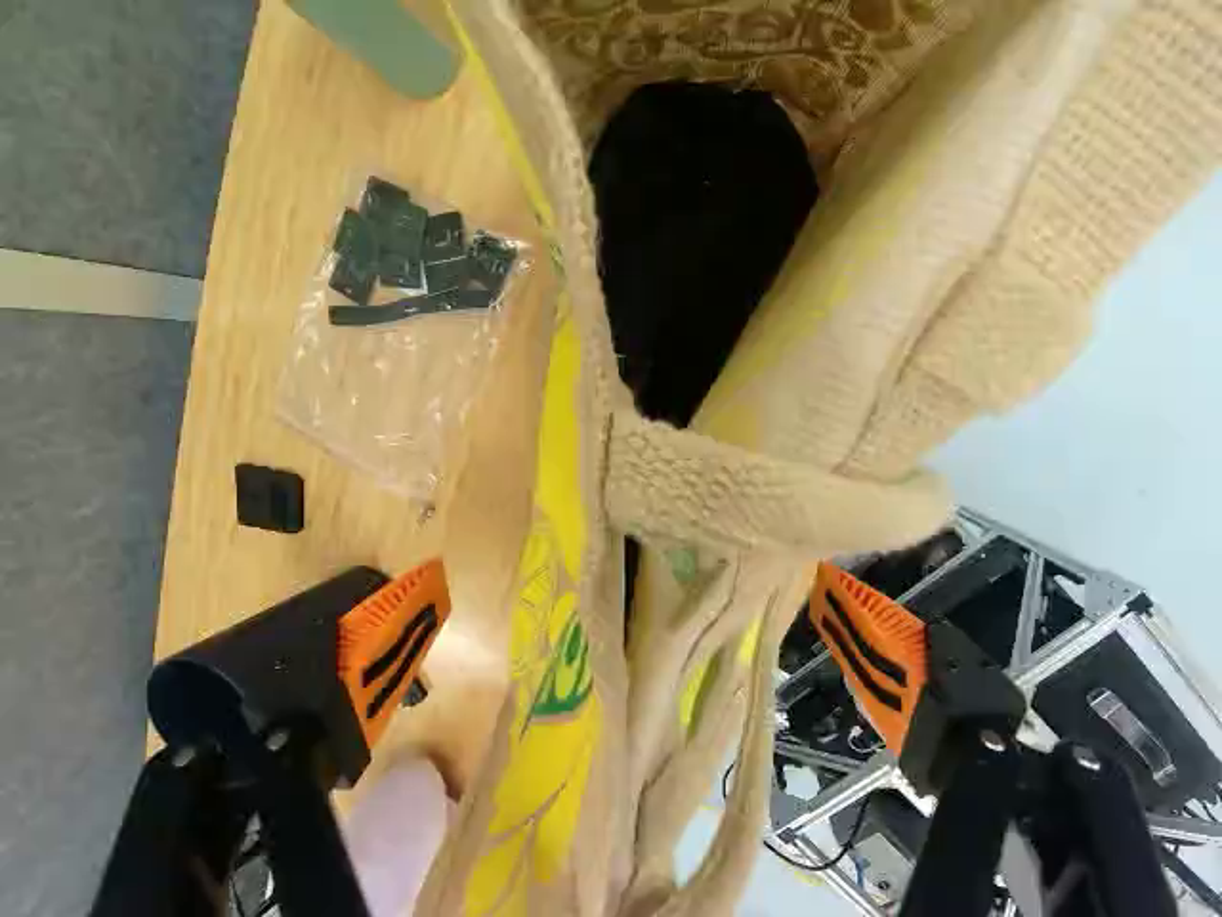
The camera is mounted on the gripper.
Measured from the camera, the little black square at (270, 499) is 16.7 in away.
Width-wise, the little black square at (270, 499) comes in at 2.5 in.
